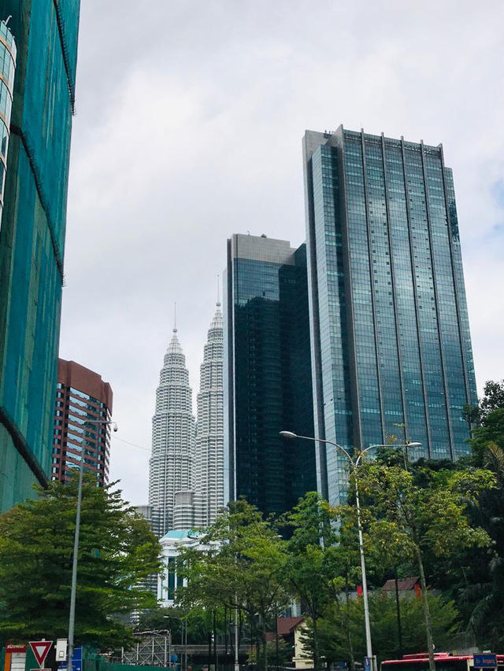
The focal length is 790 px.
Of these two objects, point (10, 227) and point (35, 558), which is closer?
point (35, 558)

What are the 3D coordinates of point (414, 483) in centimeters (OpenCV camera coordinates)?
(1548, 1410, 7481)

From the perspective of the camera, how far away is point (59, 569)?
3862cm

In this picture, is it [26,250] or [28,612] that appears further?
[26,250]

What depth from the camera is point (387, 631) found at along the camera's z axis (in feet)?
188

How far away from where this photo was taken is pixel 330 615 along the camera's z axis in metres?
61.5

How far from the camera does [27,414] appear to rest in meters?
77.9

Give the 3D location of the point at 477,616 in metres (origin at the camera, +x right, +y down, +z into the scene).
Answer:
(13.18, 16.43, 45.91)

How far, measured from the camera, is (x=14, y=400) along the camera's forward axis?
233ft

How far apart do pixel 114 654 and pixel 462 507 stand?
55934 millimetres

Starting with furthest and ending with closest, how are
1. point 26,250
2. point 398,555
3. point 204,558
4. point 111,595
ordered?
point 26,250, point 204,558, point 111,595, point 398,555

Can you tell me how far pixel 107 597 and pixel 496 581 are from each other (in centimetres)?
2246

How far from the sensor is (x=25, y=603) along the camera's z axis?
3869cm

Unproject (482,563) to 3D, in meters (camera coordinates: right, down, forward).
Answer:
(14.58, 14.45, 49.72)

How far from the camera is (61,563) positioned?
39.2 m

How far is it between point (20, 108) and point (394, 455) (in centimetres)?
5143

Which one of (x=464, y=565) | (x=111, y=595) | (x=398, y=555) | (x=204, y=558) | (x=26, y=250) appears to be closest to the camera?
(x=398, y=555)

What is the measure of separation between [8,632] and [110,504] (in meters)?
7.92

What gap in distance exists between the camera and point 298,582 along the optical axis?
5156 cm

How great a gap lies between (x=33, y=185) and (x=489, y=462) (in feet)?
171

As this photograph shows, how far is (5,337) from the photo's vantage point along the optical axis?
67.2 meters

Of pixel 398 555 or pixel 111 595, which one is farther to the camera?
pixel 111 595

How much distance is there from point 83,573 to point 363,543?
1407 cm
